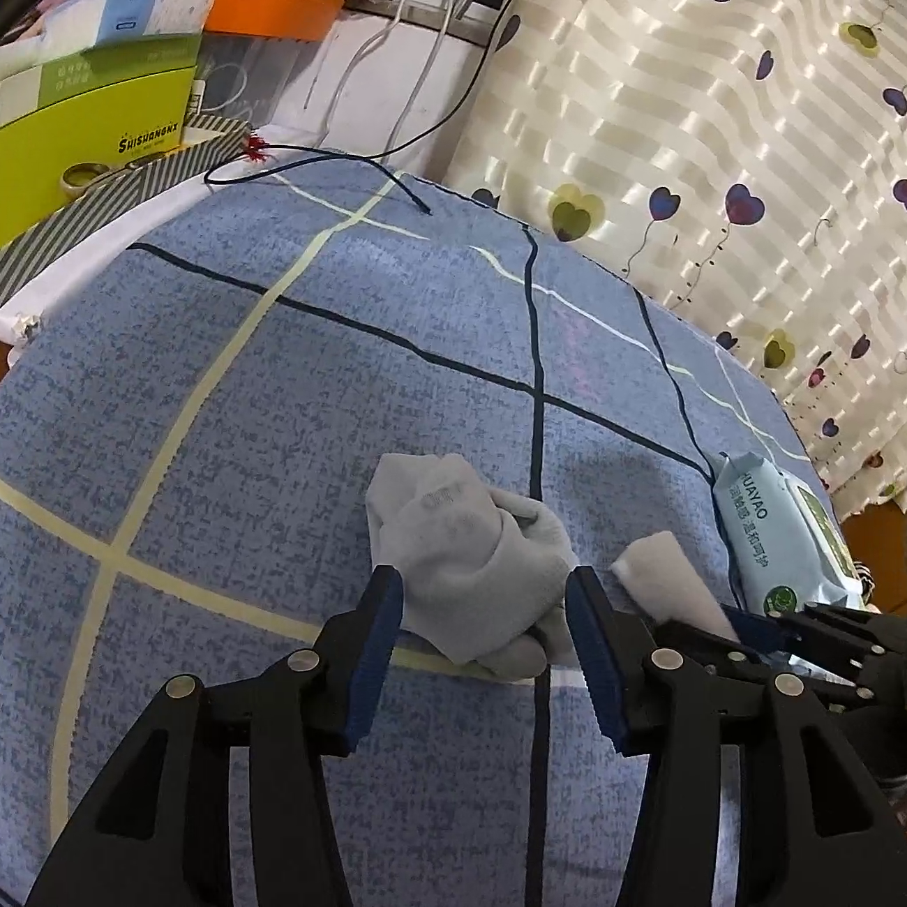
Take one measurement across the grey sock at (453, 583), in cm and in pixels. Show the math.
True size ≈ 5.7 cm
Edge pixels: (434, 647), (486, 481)
Size in the image = √((486 - 434)² + (647 - 481)²) = 174 px
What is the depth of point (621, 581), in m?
0.20
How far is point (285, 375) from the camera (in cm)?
17.7
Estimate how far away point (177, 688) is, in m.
0.06
